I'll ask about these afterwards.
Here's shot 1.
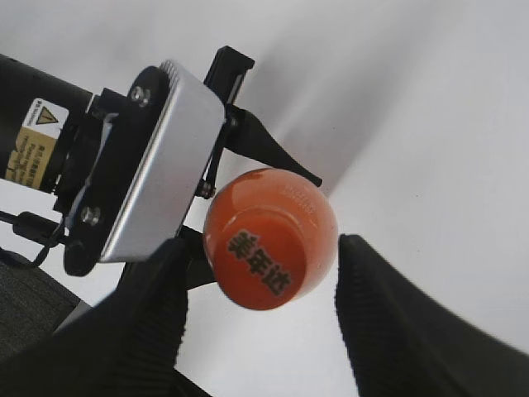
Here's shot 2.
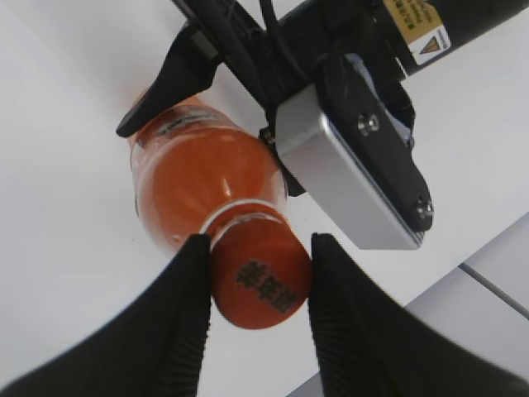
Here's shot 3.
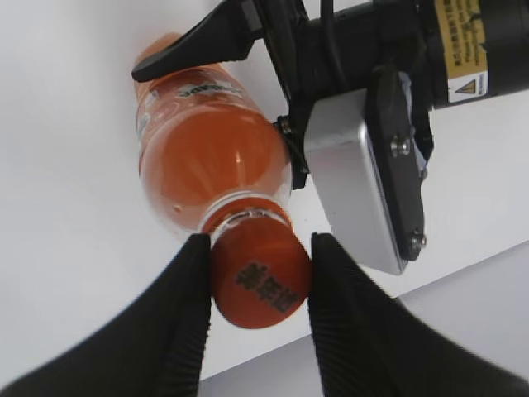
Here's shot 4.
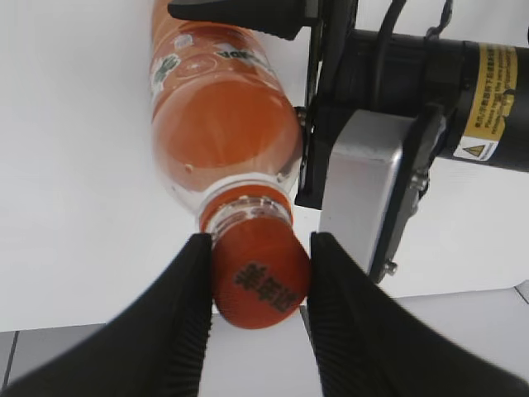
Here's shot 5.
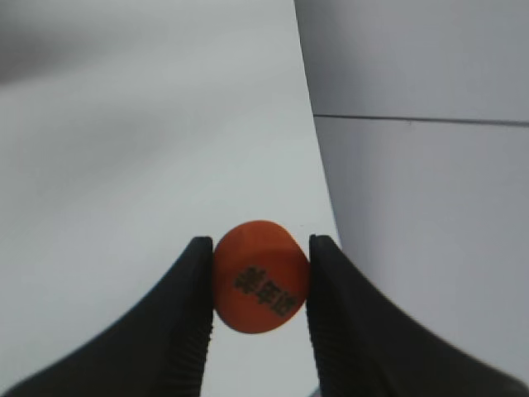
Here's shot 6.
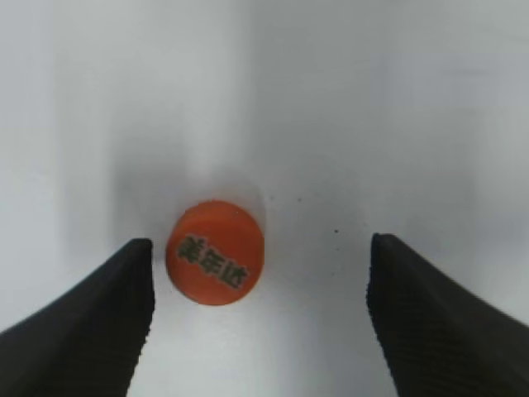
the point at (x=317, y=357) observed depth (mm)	133
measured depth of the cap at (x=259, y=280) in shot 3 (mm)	106
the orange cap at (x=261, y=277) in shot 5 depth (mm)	94
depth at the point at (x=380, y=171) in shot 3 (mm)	128
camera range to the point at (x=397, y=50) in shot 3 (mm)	162
